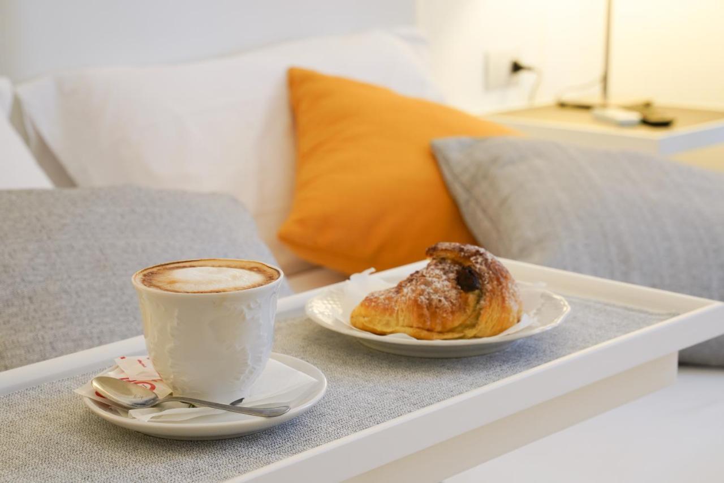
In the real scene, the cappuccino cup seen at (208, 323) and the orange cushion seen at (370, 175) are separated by 84.9 centimeters, point to point.
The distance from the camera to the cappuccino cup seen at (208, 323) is 80.1 centimeters.
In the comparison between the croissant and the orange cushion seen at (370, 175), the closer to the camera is the croissant.
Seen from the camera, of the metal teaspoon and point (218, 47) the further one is point (218, 47).
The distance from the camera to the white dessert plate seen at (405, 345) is 92.3 centimeters.
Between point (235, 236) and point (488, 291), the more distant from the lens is point (235, 236).
